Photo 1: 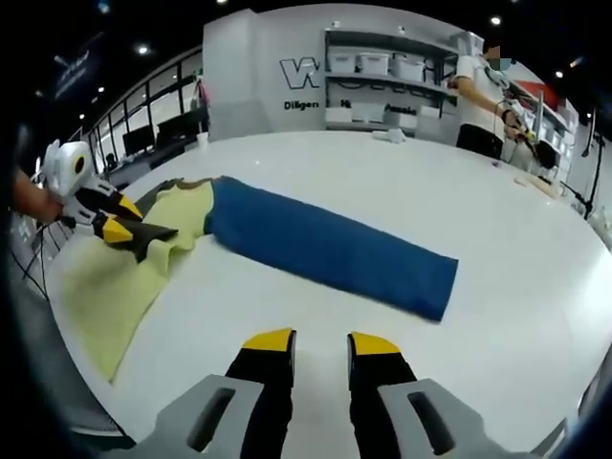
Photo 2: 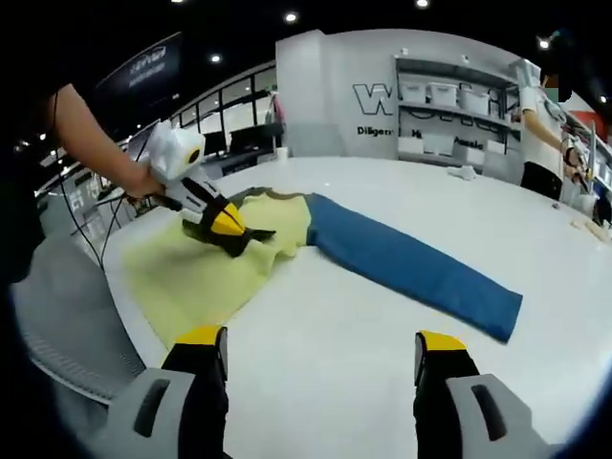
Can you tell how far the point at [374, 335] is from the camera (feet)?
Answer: 0.5 feet
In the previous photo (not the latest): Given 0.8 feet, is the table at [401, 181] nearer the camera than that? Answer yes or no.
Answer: no
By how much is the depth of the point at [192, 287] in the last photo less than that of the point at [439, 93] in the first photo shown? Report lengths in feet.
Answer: 4.9 feet
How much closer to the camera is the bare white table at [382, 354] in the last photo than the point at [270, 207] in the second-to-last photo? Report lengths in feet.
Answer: 0.5 feet
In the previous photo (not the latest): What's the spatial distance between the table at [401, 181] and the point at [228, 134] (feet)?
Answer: 3.9 feet
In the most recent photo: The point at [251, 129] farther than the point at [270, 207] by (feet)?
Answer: 8.9 feet
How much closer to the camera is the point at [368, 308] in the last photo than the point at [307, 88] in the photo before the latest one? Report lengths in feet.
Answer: 6.1 feet
